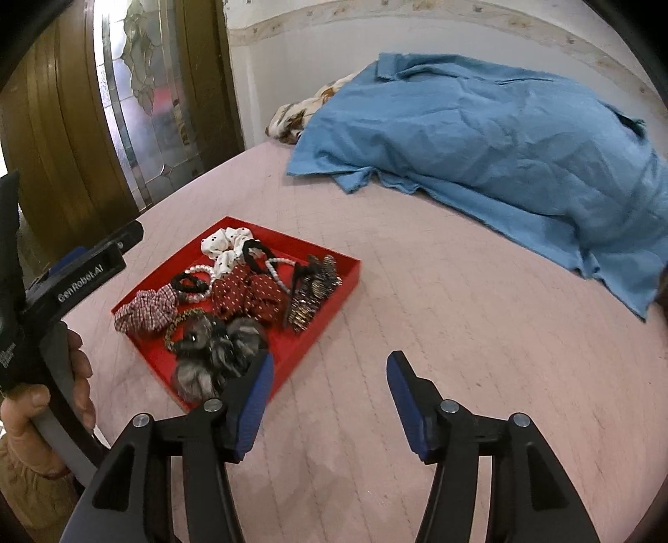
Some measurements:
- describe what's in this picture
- Two black gripper jaws with blue pads face a red tray of hair accessories on a pale pink surface, with a crumpled blue cloth behind and a hand holding another gripper device at the left.
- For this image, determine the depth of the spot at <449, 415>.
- 6.9 centimetres
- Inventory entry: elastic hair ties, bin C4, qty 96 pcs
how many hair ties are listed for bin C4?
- 96 pcs
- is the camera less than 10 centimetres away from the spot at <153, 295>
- no
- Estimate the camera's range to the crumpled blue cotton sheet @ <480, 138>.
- 36.1 centimetres
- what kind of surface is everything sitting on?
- a pale pinkish fabric-covered surface
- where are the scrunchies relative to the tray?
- in the tray, some over its edge
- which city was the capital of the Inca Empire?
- Cusco was the capital of the Inca Empire.
